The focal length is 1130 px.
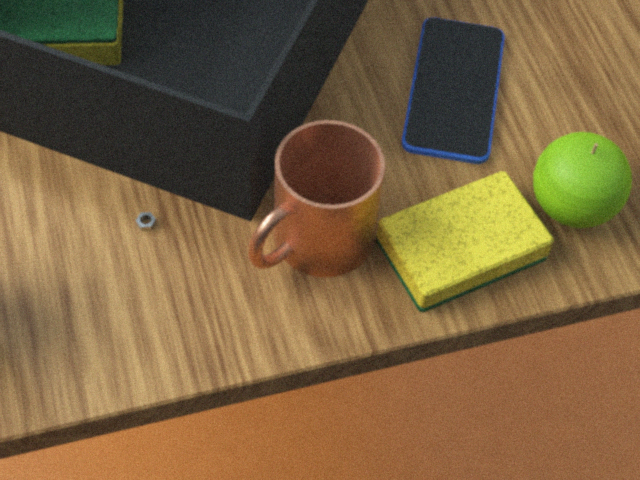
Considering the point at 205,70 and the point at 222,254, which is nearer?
the point at 222,254

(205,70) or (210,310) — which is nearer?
(210,310)

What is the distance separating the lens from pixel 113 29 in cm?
91.2

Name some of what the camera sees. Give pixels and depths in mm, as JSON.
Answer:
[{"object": "nut", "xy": [143, 218], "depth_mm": 853}, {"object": "mug", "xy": [326, 178], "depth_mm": 854}]

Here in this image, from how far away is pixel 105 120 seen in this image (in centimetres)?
82.5

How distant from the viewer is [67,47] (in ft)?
2.990

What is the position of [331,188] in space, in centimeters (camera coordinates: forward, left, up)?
(86.5, -0.9, 3.9)

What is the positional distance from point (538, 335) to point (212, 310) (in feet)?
3.846

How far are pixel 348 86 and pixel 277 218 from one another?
8.21 inches

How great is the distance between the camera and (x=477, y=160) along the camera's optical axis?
0.892 m

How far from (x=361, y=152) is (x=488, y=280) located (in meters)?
0.132

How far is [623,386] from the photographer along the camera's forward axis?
1.851 meters

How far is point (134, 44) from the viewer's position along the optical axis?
0.948 meters

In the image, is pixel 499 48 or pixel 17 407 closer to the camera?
pixel 17 407

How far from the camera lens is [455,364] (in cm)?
186.0

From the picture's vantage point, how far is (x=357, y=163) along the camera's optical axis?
2.710ft

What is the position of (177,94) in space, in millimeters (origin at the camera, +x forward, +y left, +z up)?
(769, 97, 99)

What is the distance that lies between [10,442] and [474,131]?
42.4 cm
